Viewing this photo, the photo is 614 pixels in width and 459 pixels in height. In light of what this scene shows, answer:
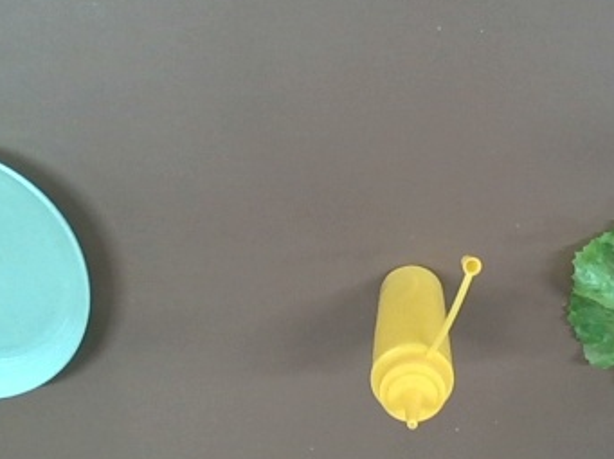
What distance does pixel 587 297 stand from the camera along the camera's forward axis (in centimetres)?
49.6

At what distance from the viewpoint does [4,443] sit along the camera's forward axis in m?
0.604

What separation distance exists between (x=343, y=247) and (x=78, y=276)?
0.196 meters

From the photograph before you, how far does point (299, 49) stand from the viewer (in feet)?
1.575

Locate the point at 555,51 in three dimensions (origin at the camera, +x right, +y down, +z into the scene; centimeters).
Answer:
(16.6, -11.9, 45.8)

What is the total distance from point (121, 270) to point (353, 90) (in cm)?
22.1

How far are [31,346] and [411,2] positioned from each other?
1.261 ft

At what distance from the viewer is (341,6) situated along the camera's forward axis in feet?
1.538

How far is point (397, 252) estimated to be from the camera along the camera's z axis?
512 mm

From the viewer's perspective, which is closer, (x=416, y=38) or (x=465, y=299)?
(x=416, y=38)

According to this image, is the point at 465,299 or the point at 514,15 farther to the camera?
the point at 465,299

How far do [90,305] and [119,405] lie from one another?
3.54 inches

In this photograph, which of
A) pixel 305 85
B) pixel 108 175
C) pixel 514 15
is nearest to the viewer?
pixel 514 15

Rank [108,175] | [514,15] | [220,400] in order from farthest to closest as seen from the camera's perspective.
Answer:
[220,400] → [108,175] → [514,15]

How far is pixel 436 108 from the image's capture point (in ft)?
1.569

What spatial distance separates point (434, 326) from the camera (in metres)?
0.410

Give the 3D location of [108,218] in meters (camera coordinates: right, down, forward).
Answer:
(-0.143, -0.007, 0.533)

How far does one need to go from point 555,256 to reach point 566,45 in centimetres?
14.9

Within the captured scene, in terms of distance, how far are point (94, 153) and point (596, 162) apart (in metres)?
0.356

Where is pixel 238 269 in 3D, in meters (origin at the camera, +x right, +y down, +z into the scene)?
(-0.050, 0.030, 0.531)

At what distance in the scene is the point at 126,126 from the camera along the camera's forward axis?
1.678 ft

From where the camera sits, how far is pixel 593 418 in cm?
53.1

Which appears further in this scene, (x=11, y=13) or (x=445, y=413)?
(x=445, y=413)
